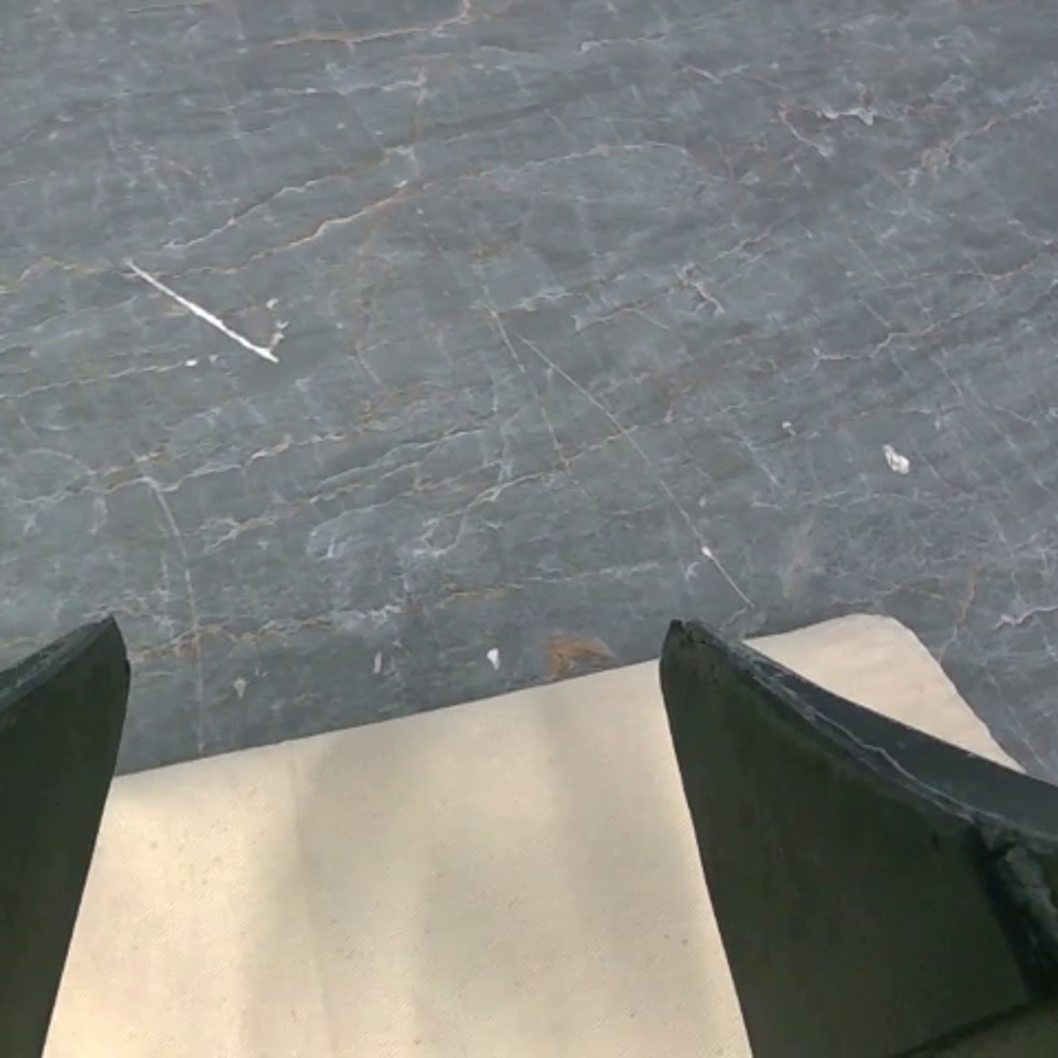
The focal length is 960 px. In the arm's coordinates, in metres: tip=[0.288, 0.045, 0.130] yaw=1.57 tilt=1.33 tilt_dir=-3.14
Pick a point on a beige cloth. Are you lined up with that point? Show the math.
Beige cloth: at (417, 873)
Where the gripper would land if it went straight down: (397, 749)
Gap right in the image ≈ 0.005 m
Gap up in the image ≈ -0.028 m
Image right, in the arm's axes = (cos(yaw), sin(yaw)) = (cos(1.57), sin(1.57)) = (0.001, 1.000)
Image up, in the arm's axes = (-sin(yaw), cos(yaw)) = (-1.000, 0.001)
Move = gap right × image right + gap up × image up = 0.005 × (0.001, 1.000) + (-0.028) × (-1.000, 0.001) = (0.028, 0.005) m
Goal = tip + move = (0.288, 0.045) + (0.028, 0.005) = (0.316, 0.050) m
Distance to move = √(0.028² + 0.005²) = 0.028 m
Lined up (within 0.02 m)? 0.028 ≥ 0.02, so no
